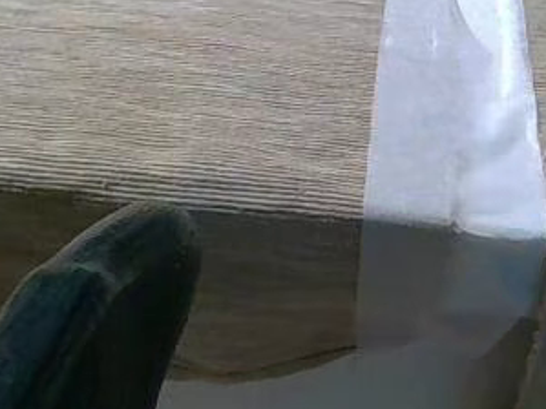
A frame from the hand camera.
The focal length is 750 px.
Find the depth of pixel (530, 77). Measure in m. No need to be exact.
Around 0.21 metres

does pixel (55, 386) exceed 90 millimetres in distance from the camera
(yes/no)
No

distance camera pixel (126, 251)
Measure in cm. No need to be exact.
Around 8 centimetres

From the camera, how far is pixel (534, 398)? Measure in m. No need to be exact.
Around 0.21 metres

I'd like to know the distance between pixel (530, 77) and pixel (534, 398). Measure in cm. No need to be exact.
Around 10 centimetres

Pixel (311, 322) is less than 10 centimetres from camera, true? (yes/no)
No

